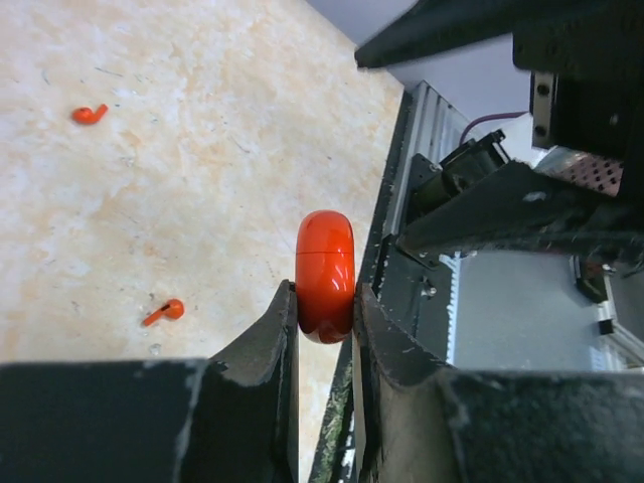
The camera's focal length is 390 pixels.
Prompt: Estimate the camera's range to point [156, 104]. Measure in mm.
Response: It's 397 millimetres away.

Prompt: Estimate the camera's range to point [621, 309]. Measure in mm.
Response: It's 795 millimetres away.

Prompt: Estimate the camera's range to point [81, 228]. Measure in mm.
Response: It's 311 millimetres away.

Prompt: Estimate the camera's range to point [314, 151]. Measure in mm.
Response: It's 503 millimetres away.

Prompt: Estimate the camera's range to point [133, 85]. Measure in mm.
Response: It's 391 millimetres away.

Prompt: Estimate the camera's range to point [204, 51]. Measure in mm.
Response: It's 464 millimetres away.

Prompt: i need the depth for point [358, 243]
Measure in mm.
Response: About 482 millimetres from the camera.

Prompt: Now find how far point [358, 243] is from point [621, 309]. Measure in mm.
Response: ~659 millimetres

